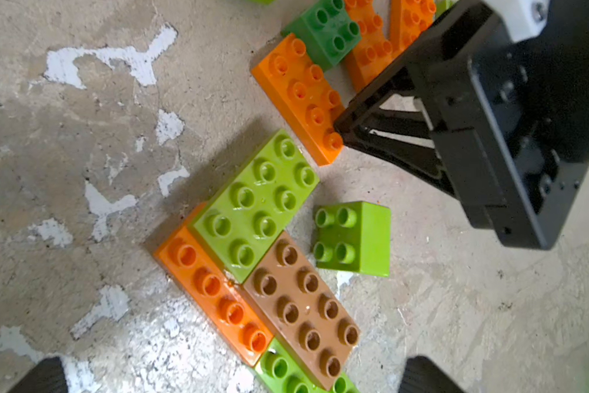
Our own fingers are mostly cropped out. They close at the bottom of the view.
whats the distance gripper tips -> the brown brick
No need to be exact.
8cm.
